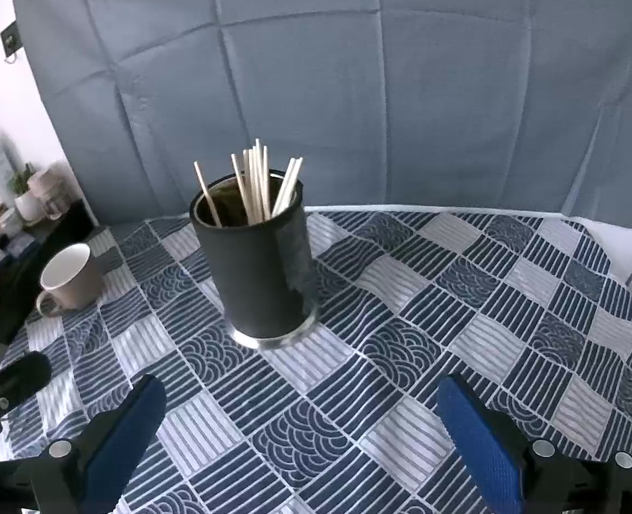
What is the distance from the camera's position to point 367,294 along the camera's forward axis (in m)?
0.408

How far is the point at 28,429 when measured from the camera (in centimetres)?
27.5

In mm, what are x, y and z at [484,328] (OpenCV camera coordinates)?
(202, 81, 361)

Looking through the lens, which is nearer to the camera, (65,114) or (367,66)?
(367,66)

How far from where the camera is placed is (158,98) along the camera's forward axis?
1.433 ft

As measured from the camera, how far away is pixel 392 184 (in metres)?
0.514

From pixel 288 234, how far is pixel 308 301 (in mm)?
96

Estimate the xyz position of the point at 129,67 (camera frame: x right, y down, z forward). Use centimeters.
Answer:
(-27.6, -29.6, 39.9)

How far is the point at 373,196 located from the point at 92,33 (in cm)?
53.2

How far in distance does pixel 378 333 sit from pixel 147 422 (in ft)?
0.998

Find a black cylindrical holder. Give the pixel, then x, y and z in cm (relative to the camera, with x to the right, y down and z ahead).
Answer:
[263,274], at (-4.8, 1.6, 30.4)

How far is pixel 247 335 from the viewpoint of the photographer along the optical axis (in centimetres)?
37.2

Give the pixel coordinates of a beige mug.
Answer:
[70, 277]

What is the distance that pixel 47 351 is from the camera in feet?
1.215

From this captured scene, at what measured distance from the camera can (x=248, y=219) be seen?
1.120ft

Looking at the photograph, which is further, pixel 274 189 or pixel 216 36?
pixel 216 36

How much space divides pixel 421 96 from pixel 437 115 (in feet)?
0.120

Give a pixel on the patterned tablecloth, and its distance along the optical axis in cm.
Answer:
(408, 357), 34.6 cm

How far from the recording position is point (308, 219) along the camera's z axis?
0.543m

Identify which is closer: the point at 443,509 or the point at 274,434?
the point at 443,509
